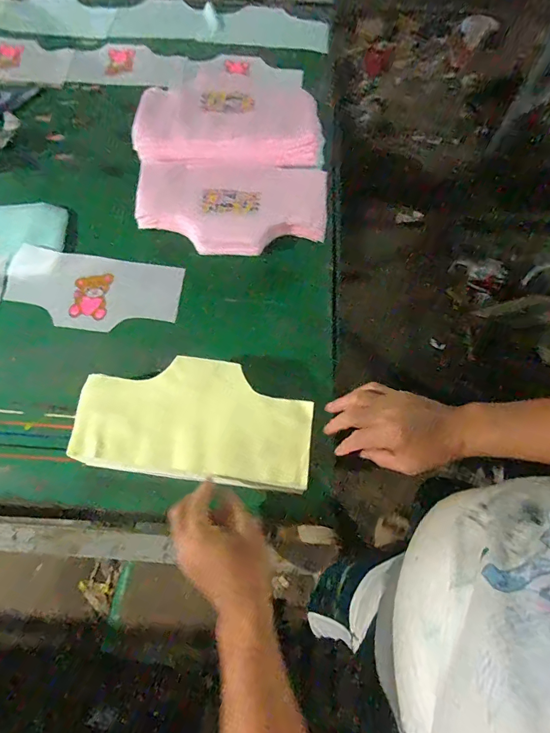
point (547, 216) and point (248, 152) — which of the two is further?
point (547, 216)

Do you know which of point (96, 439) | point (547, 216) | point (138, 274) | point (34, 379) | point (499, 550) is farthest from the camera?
point (547, 216)

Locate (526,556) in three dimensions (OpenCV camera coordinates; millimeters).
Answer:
(185, 140, 288)

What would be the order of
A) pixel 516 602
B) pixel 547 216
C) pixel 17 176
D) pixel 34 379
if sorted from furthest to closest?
pixel 547 216 > pixel 17 176 > pixel 34 379 > pixel 516 602

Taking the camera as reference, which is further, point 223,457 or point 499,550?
point 223,457

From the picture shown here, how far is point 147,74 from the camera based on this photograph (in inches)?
34.27

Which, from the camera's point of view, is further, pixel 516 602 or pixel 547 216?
pixel 547 216

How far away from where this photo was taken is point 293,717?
35.4 centimetres

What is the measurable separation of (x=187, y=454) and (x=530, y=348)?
824 mm

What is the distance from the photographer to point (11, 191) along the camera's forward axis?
70.9cm

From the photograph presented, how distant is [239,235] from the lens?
0.661m

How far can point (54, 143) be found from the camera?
0.764m

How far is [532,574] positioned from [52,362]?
0.631 m

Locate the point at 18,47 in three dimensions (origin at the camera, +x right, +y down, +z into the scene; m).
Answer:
(-0.577, -0.719, 0.848)

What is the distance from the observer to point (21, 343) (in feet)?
1.940

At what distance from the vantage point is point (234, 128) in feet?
2.298

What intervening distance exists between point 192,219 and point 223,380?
0.315 metres

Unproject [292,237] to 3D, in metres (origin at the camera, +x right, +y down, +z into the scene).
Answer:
(0.031, -0.230, 0.686)

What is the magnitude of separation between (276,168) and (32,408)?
581mm

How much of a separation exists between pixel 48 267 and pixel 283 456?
1.638 ft

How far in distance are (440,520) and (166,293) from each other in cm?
51.1

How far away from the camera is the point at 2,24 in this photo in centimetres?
96.7

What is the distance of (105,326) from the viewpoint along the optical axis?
24.14 inches
